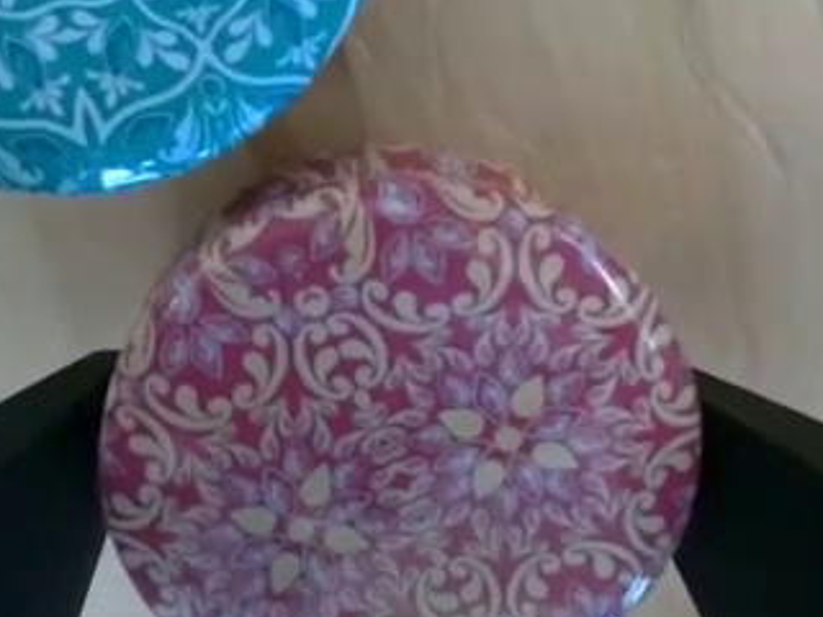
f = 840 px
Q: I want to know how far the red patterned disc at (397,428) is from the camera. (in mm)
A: 80 mm
